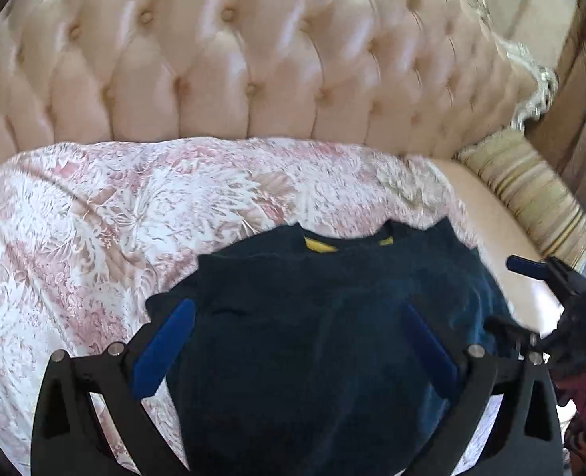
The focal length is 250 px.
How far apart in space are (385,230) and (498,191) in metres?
0.540

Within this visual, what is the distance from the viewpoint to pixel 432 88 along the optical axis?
1.401 ft

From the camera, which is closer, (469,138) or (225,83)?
(225,83)

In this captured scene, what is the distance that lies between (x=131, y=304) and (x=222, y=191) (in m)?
0.159

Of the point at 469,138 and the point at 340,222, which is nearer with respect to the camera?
the point at 340,222

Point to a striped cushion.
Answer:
(533, 203)

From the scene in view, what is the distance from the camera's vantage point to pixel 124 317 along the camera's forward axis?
18.2cm

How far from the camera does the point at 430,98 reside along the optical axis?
0.449m

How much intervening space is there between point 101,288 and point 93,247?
0.155 ft

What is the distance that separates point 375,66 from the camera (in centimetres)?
36.9

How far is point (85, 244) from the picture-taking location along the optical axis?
190mm

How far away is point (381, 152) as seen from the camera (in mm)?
485

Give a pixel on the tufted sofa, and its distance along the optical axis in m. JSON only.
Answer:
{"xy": [214, 79], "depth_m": 0.317}

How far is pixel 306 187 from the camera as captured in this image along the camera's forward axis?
1.012 ft

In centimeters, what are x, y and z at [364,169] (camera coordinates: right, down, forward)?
(11.9, -11.4, 38.8)

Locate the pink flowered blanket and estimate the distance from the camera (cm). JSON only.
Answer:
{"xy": [94, 227], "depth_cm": 20.7}

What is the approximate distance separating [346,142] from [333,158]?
0.488 ft

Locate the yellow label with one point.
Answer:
[320,244]

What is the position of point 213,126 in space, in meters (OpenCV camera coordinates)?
(-0.139, -0.194, 0.384)

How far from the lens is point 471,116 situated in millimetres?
517

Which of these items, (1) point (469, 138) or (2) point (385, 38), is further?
(1) point (469, 138)
